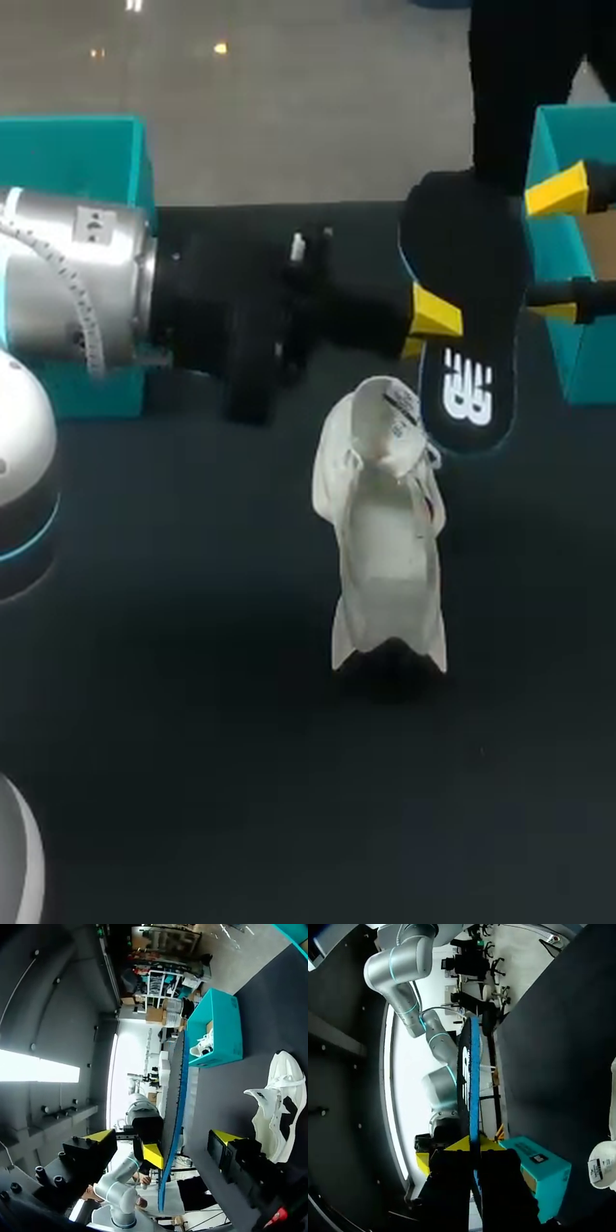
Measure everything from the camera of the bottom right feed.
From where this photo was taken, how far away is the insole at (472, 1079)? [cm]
Somewhere near 8.8cm.
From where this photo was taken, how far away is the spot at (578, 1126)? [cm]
Somewhere near 27.4cm.
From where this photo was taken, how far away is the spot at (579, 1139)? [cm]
Somewhere near 26.1cm.
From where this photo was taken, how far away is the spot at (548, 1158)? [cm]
Somewhere near 35.0cm.
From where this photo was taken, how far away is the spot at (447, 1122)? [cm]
Somewhere near 29.5cm.
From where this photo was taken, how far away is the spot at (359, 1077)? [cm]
Somewhere near 260.5cm.
